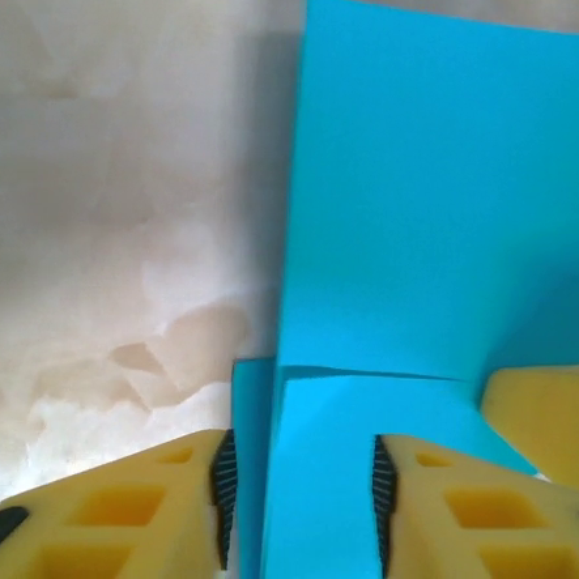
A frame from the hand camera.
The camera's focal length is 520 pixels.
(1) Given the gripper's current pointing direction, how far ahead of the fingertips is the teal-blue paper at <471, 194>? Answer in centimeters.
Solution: Estimated 6.8 cm.
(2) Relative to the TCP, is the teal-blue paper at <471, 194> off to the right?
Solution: Yes.
